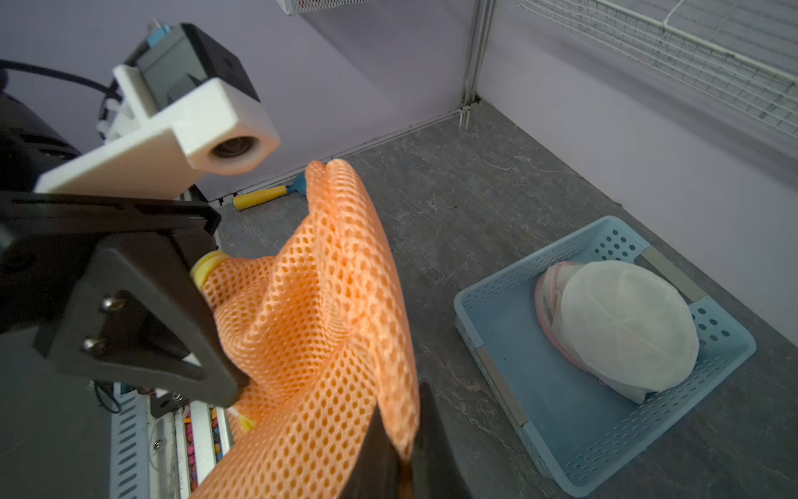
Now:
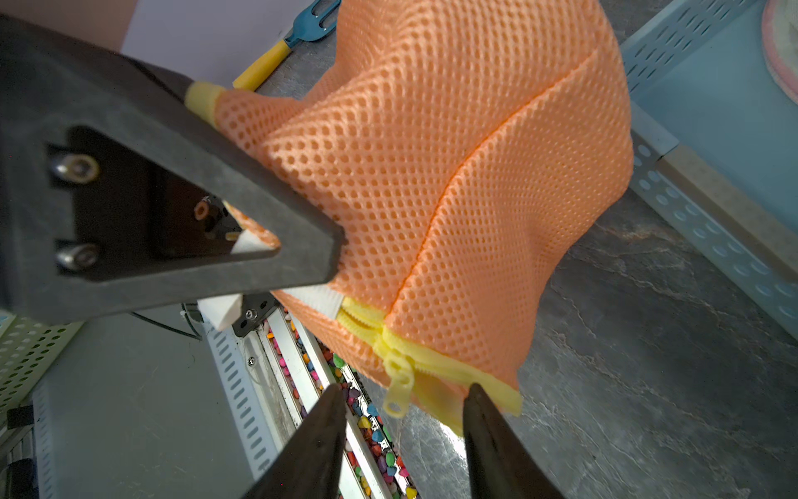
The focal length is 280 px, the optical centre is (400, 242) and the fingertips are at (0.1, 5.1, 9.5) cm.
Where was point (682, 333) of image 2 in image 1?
[488, 458]
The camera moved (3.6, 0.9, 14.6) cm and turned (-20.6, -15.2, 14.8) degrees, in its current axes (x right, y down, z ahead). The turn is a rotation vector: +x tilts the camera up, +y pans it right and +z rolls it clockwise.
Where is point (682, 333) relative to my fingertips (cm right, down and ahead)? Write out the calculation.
Match in image 1: (488, 458)
Lens distortion: small
Corrected for the turn = (488, 458) rotated by (20.6, 15.2, -14.8) degrees = (595, 311)
Parallax in x = 595 - 682 = -87 px
Pixels from centre = 595 - 400 = 195 px
Depth = (focal length × move right - pixels from centre × move ahead) / parallax = (280 × 3.6 - 195 × 14.6) / (-87) = (1008 - 2847) / (-87) = -1839 / (-87) = 21.1 cm
Right of the camera ≈ 21.3 cm
Down from the camera ≈ 6.4 cm
Offset = (right, down, depth) - fingertips = (21.3, 6.4, 21.1) - (0.1, 5.1, 9.5) = (21.2, 1.3, 11.6) cm
Between the fingers? no
